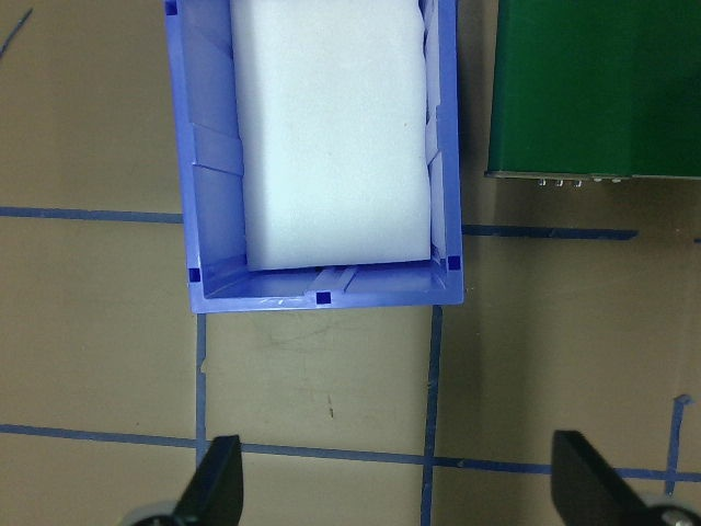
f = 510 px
(1) depth from camera for the bin at pixel <330, 293>
(A) 4.0 centimeters (B) 8.3 centimeters (C) 36.8 centimeters (D) 17.5 centimeters
Solution: C
(2) how far away is the bin at pixel <330, 293> from the surface at <478, 392>
(A) 46.8 centimeters (B) 22.7 centimeters (C) 32.6 centimeters
Solution: B
(3) Say the depth of the surface at <292, 146>.
(A) 347.1 centimeters (B) 177.4 centimeters (C) 90.7 centimeters (D) 46.3 centimeters
Solution: D
(4) Give me the range from the camera to the surface at <440, 473>.
(A) 7.2 centimeters (B) 13.9 centimeters (C) 52.2 centimeters (D) 26.9 centimeters
Solution: C
